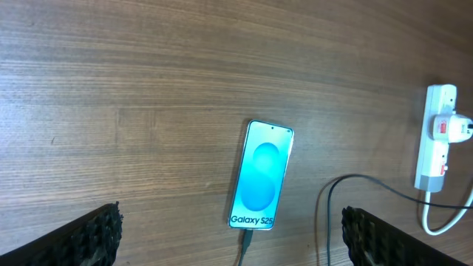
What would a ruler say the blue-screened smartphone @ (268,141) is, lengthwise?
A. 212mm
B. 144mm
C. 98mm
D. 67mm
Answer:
B
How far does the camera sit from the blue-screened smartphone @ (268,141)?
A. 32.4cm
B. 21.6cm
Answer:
A
